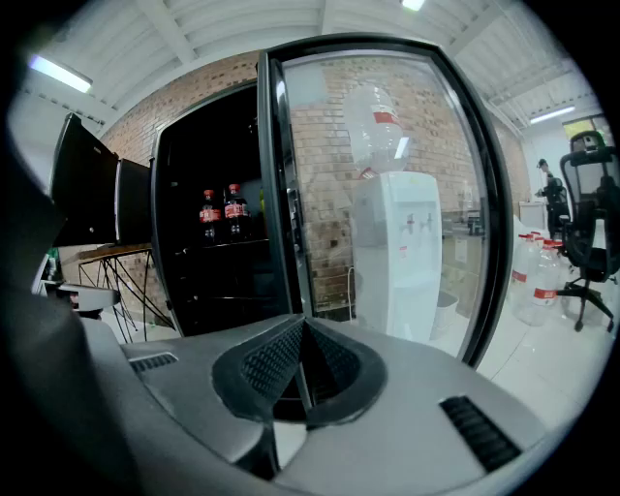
camera range to the spot at pixel (x=363, y=185): 521 mm
direct distance the spot at pixel (x=239, y=243)–the spot at pixel (x=304, y=196): 565 mm
the spot at pixel (x=305, y=203) range from camera: 933 mm
the spot at pixel (x=435, y=273) depth estimate: 455 mm
range to the spot at pixel (x=304, y=196): 920 mm
the spot at pixel (x=239, y=243) depth (from camera): 506 mm
the spot at pixel (x=363, y=185) → the spot at pixel (x=403, y=335) length: 620 mm
the spot at pixel (x=435, y=186) distance from viewpoint: 423 mm
